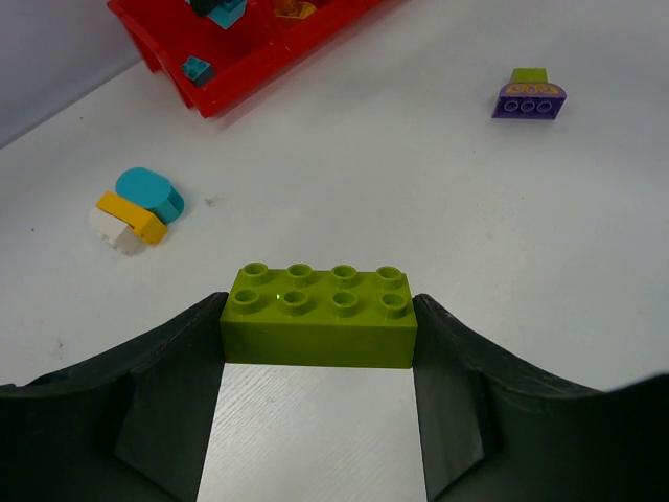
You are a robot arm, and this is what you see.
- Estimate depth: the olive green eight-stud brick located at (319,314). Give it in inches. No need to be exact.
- I'd say 5 in.
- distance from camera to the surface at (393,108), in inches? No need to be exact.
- About 18 in.
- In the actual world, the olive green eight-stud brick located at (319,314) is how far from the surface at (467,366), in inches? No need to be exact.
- 2 in or so.
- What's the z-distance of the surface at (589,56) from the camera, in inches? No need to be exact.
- The surface at (589,56) sits about 18 in away.
